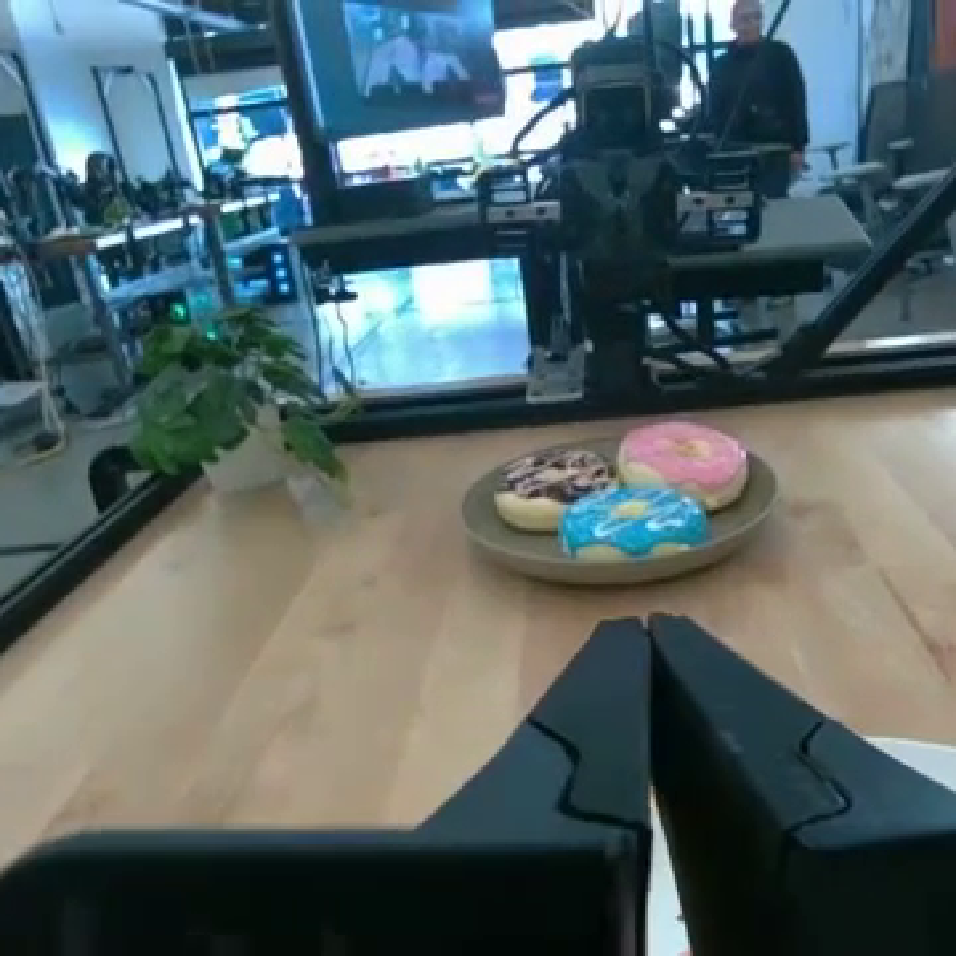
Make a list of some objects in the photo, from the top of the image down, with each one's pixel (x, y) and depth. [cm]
computer monitor: [373, 67], 110.2 cm
green potted plant: [232, 397], 60.2 cm
pink frosted donut: [705, 463], 50.5 cm
chocolate drizzled donut: [561, 476], 54.0 cm
blue frosted donut: [612, 524], 46.0 cm
gray plate: [537, 556], 45.3 cm

